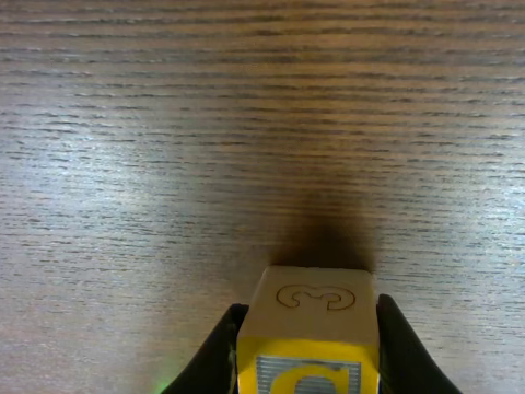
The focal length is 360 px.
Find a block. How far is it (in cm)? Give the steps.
Location: (307, 339)
Edge pixels: (240, 329), (377, 329)
Size in the image = 377 - 240 = 137 px
Actual size ~ 3.0 cm
Depth = focal length * actual size / size in the image = 360 * 3.0 / 137 = 7.9 cm
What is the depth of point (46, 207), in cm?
9.5
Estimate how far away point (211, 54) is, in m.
0.066
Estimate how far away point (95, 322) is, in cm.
13.0
